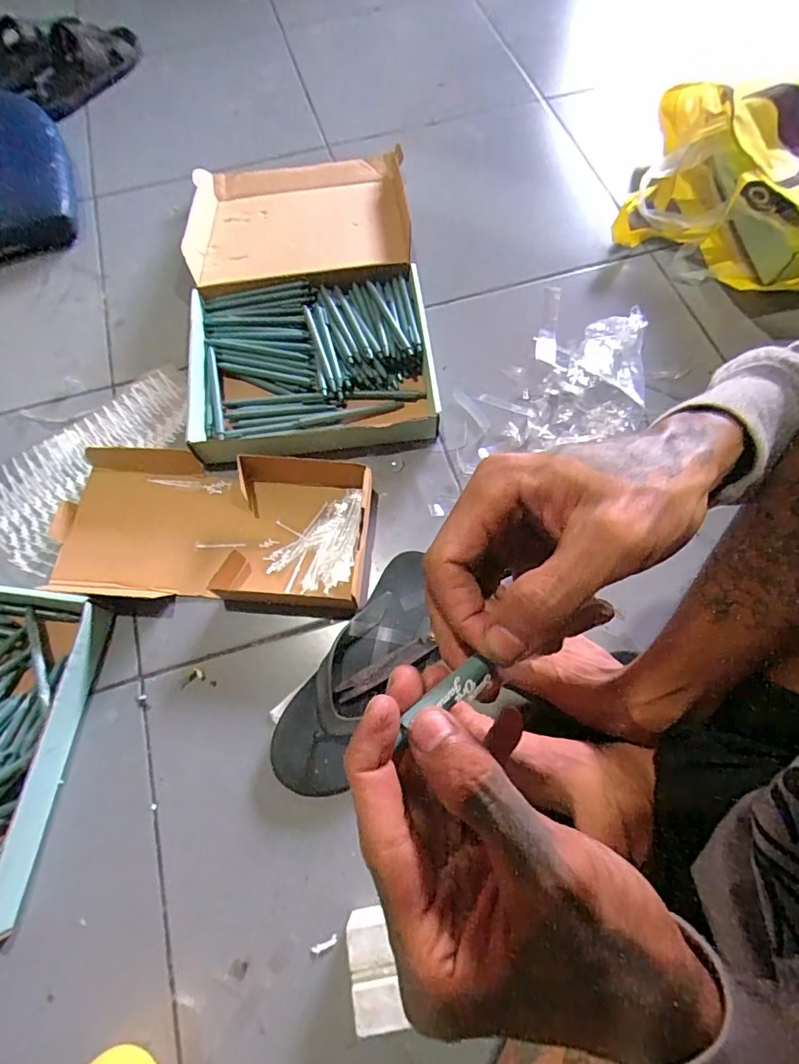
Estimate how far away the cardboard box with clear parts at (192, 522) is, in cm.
58.0
